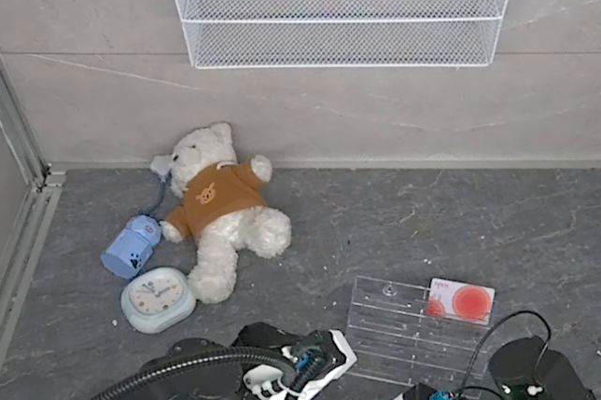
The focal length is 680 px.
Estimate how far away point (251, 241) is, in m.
1.005
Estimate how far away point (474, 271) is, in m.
1.089
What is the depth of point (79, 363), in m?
0.990
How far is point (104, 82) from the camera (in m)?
1.125
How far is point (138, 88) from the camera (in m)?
1.133
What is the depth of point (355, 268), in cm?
109.2
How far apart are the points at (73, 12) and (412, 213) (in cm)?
62.6
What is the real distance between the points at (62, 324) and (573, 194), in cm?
87.5
